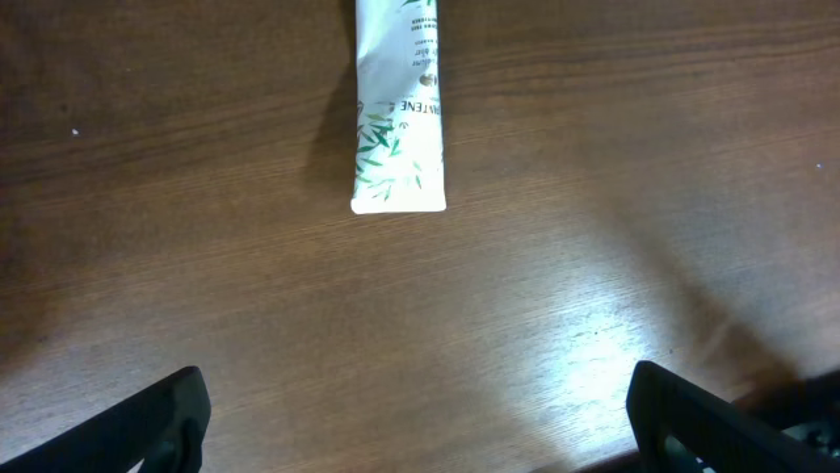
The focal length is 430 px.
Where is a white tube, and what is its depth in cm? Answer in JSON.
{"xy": [400, 137], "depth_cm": 26.3}
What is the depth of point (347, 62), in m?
0.290
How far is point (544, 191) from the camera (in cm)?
33.1
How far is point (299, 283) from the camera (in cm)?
29.8
